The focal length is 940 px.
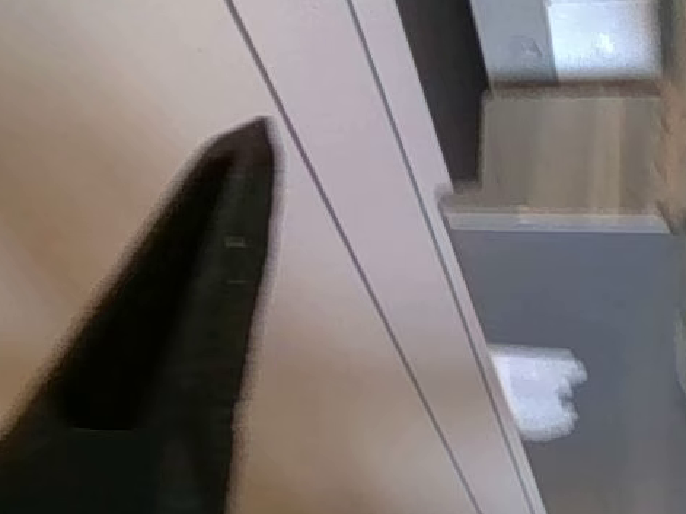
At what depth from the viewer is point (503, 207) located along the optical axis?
34.3 centimetres

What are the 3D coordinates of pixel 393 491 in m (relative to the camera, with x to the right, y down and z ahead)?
(0.048, 0.208, 0.875)

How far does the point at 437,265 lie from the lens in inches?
21.46

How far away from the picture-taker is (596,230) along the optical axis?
0.338 meters

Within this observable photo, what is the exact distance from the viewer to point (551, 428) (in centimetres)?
48.5

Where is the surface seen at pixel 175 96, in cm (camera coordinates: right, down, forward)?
(-7.9, -7.7, 46.3)

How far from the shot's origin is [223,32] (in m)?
0.417

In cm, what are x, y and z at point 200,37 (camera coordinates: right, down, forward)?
(-6.2, -9.8, 42.4)

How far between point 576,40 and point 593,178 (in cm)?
5.5

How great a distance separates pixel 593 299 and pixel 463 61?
126 millimetres

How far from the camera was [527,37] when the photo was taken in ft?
1.169

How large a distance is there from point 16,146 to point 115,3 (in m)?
0.140

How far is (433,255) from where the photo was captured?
0.537 m

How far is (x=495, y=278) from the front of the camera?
1.244 ft

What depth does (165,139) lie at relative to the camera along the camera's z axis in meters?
0.493

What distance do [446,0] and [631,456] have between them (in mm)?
256

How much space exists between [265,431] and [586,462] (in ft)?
1.161

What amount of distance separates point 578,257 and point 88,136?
272 millimetres
